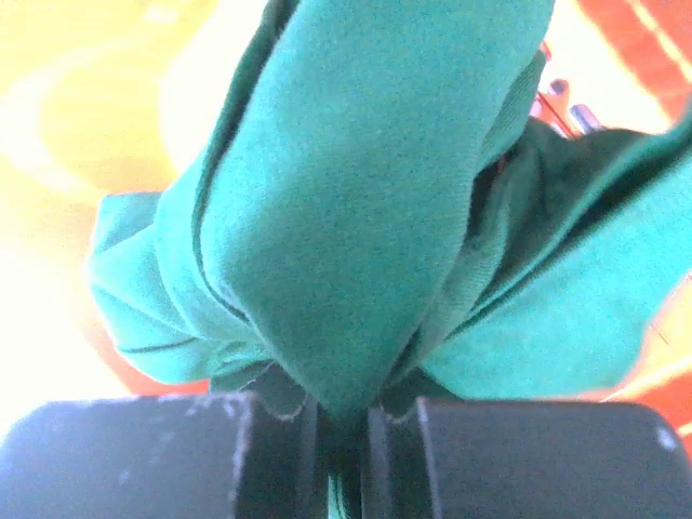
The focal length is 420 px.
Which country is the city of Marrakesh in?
Morocco

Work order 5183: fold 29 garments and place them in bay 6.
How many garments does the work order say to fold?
The work order says to fold 29 garments.

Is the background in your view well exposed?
No, the background is overexposed, with parts of it washed out to white.

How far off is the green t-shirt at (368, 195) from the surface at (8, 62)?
212 mm

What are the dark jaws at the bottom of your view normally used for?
They are used for gripping and holding objects.

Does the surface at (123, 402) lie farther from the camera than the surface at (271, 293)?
no

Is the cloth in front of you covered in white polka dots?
No, the cloth looks plain, with no polka dots on it.

